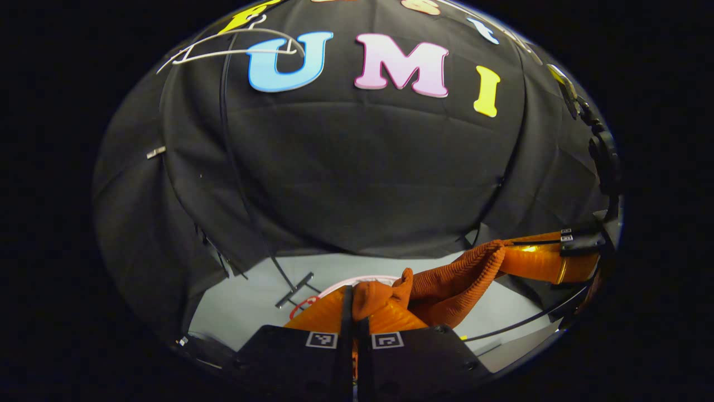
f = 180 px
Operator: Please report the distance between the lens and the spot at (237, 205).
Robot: approximately 71.1cm
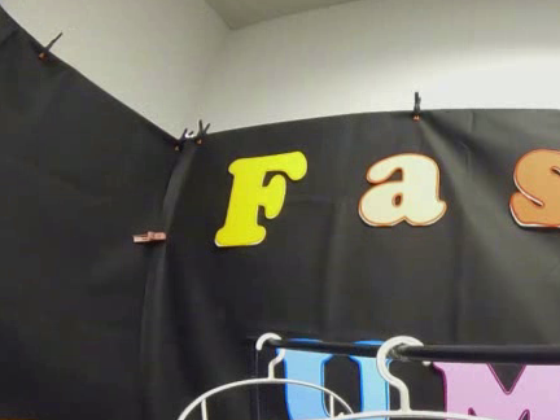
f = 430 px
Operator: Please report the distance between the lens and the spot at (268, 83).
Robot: approximately 202.2cm
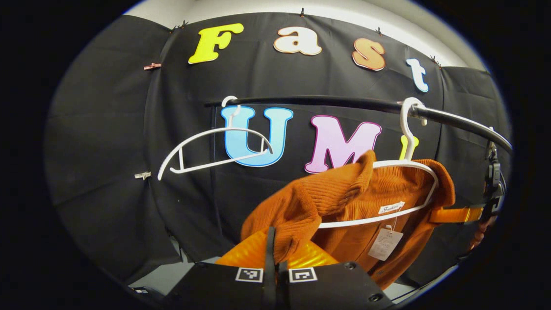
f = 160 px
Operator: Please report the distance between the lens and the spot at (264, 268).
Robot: approximately 7.2cm
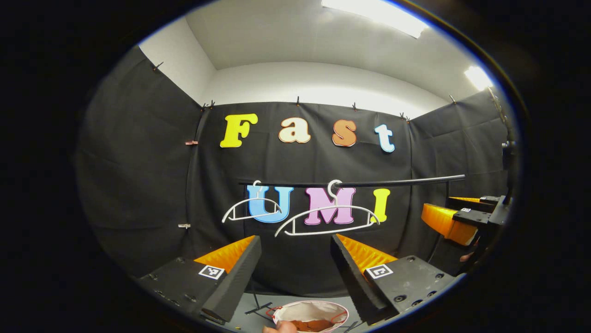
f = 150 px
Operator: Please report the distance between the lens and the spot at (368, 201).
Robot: approximately 96.6cm
